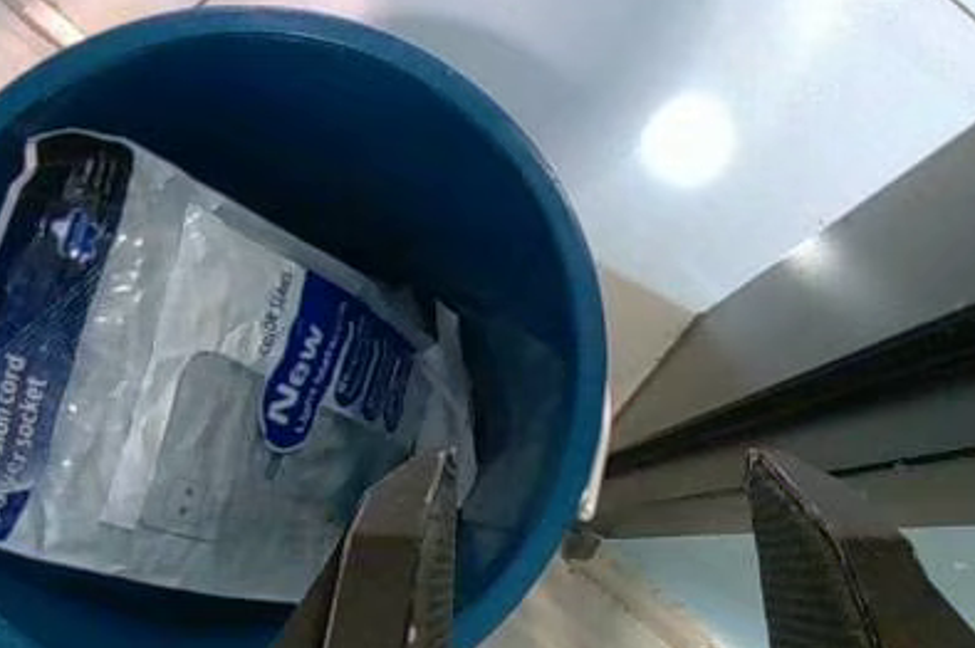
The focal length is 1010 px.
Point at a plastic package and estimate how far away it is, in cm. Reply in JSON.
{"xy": [176, 399], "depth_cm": 46.3}
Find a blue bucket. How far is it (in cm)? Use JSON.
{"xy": [548, 300], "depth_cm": 46.4}
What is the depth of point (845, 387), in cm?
32.0
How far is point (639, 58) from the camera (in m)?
0.78
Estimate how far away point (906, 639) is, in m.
0.08
